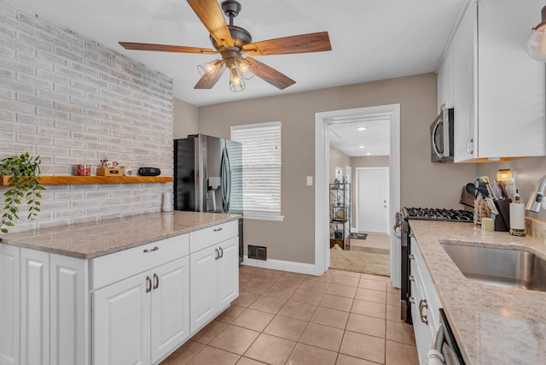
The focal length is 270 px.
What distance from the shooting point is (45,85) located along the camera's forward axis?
1.94m

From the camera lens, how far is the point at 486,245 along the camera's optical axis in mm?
1523

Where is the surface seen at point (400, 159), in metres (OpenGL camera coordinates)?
(1.43, 0.26, -3.01)

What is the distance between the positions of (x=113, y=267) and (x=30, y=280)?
20.3 inches

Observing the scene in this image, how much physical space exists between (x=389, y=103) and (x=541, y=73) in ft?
5.39

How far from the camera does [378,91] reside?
10.2ft

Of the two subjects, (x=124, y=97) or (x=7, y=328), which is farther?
(x=124, y=97)

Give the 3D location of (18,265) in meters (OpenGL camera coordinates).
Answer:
(-1.47, -0.48, -1.54)

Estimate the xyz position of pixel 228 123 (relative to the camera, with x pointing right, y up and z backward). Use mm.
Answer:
(-659, 866, -3938)

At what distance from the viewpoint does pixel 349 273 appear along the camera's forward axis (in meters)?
3.48

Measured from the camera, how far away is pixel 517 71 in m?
1.49

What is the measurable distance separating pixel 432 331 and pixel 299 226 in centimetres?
235

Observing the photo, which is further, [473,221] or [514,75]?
[473,221]

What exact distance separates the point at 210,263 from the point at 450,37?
2.65m

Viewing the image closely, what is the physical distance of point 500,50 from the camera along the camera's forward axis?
153cm

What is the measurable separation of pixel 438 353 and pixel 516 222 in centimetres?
146

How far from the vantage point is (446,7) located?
179 centimetres

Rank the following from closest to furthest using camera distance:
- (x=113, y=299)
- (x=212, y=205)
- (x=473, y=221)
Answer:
(x=113, y=299), (x=473, y=221), (x=212, y=205)

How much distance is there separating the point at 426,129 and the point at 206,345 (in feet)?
9.73

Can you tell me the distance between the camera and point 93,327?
1.34 metres

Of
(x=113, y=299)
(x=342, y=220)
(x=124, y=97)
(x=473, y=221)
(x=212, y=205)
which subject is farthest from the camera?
(x=342, y=220)

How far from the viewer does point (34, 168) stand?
5.81 feet
